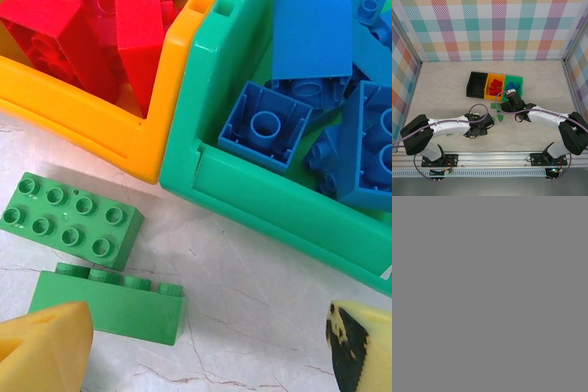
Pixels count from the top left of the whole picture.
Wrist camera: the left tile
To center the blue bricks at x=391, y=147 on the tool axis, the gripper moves 7.0 centimeters right and 3.6 centimeters up.
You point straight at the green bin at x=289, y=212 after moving 3.4 centimeters right and 0.8 centimeters up.
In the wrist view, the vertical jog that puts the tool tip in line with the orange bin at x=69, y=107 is 4.4 centimeters up.
